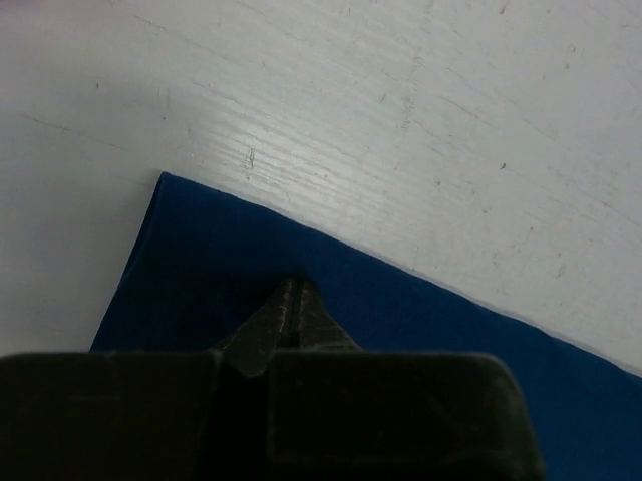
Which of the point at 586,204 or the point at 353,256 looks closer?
the point at 353,256

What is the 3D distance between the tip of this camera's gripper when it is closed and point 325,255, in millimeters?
16

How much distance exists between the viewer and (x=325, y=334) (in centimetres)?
9.1

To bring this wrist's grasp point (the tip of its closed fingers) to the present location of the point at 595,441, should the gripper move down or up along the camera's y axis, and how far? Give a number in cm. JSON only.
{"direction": "down", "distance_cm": 9.6}

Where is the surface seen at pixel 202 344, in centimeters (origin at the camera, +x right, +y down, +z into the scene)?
(-4.2, 3.7, 14.7)

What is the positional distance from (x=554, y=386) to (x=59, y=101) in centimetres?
25.1

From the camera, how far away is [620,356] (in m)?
0.229

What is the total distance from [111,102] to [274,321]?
0.084m

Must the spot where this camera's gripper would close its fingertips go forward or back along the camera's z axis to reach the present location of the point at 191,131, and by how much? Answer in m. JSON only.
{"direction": "back", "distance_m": 0.020}

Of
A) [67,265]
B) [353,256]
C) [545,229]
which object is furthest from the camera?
[545,229]

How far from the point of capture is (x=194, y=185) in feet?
0.434

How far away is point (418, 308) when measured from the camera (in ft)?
0.557

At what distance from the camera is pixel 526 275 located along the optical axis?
19.1 centimetres

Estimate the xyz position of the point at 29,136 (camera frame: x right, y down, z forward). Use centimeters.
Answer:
(-8.4, -3.2, 11.5)

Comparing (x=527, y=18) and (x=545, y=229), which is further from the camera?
(x=545, y=229)

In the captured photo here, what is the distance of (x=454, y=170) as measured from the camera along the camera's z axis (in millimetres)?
165

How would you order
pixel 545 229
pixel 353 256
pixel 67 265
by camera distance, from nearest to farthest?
pixel 67 265, pixel 353 256, pixel 545 229

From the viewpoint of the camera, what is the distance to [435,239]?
0.169 meters

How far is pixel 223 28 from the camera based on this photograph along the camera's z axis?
12.6 cm

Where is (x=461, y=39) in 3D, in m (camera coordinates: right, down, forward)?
(0.059, -0.081, 0.154)

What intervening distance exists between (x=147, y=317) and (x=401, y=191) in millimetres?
107

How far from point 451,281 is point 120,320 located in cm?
13.6

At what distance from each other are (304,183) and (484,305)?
10.7 cm

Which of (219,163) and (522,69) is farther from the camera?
(522,69)

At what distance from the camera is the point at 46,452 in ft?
0.098

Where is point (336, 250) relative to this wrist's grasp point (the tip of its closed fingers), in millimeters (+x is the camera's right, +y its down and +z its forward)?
(14, -15, 3)

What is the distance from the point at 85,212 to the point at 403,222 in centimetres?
11.6
